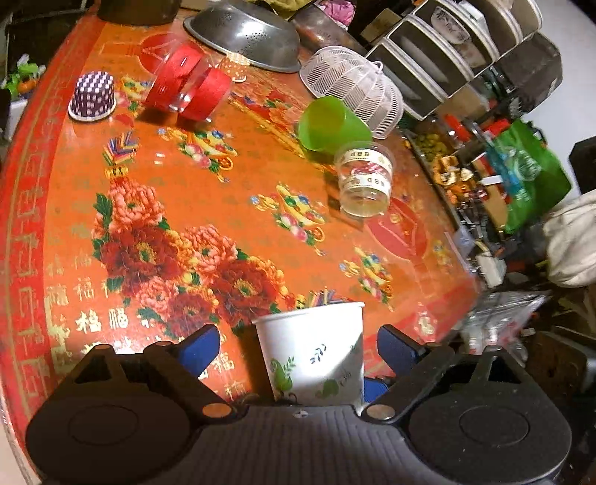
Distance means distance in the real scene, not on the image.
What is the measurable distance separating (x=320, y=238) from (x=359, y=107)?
0.29 metres

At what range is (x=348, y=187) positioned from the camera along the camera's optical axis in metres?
0.28

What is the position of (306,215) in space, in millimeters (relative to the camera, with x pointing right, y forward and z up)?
(8, 280, 50)

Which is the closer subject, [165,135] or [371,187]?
[165,135]

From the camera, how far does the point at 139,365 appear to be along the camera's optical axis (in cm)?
8.0

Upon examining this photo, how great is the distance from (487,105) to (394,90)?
0.69m

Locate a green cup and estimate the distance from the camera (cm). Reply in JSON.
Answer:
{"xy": [331, 123], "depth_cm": 29.3}

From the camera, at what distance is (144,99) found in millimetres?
188

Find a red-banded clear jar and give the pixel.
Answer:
[186, 89]

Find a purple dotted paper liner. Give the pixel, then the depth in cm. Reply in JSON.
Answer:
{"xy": [93, 97], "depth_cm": 15.6}

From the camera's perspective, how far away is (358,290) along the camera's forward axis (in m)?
0.28

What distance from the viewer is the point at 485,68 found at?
44.9cm

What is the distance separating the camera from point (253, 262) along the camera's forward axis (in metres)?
0.22

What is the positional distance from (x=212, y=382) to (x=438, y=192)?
0.61 meters

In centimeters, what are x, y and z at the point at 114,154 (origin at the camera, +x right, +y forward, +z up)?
(-15.4, 18.2, 9.2)

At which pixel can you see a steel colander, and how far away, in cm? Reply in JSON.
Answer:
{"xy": [245, 33], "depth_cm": 33.8}

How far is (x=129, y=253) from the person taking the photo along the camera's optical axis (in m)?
0.17

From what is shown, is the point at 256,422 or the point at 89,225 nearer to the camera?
the point at 256,422

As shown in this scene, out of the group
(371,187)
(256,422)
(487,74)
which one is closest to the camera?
(256,422)

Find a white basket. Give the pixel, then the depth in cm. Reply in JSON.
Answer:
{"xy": [354, 89], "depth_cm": 39.5}

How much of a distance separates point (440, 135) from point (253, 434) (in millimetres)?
708

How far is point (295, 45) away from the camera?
0.41 metres
